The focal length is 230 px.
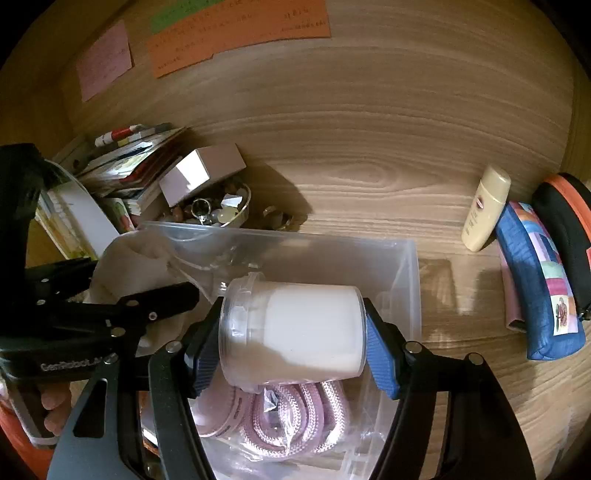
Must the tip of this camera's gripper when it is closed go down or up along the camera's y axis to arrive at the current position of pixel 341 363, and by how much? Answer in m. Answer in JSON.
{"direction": "down", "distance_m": 0.018}

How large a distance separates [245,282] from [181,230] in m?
0.120

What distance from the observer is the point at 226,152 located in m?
0.225

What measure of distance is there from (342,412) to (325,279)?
104mm

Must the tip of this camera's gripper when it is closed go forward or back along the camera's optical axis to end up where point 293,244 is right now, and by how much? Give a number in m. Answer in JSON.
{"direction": "forward", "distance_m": 0.033}

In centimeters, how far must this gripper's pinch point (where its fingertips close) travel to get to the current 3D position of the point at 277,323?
3.6

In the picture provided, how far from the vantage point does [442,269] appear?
0.204 metres

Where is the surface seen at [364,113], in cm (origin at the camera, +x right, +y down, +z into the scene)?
(7.0, -12.8, 18.6)

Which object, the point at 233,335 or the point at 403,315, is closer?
the point at 233,335

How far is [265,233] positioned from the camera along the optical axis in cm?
16.4

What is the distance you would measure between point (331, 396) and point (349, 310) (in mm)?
67

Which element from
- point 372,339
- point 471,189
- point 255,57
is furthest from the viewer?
point 471,189

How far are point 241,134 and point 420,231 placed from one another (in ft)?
0.779

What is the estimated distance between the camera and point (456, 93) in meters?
0.138

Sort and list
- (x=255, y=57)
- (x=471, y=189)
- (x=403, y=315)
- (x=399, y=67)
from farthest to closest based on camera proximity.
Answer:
(x=471, y=189), (x=255, y=57), (x=399, y=67), (x=403, y=315)

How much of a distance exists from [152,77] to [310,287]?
0.295 metres

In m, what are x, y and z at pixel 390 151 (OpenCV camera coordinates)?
(0.102, -0.097, 0.207)

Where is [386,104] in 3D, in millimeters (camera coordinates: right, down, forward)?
(90, -134, 173)

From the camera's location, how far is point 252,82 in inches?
7.25

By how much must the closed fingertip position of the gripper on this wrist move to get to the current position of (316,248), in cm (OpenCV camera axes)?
(1.6, -3.5, 3.0)

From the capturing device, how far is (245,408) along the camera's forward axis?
117 mm

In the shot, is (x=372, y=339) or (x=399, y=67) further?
(x=399, y=67)

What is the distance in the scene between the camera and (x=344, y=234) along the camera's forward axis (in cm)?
26.8

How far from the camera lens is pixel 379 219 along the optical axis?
26.8cm

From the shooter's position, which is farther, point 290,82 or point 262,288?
point 290,82

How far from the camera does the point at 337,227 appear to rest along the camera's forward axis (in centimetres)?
27.8

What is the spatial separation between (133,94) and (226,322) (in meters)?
0.314
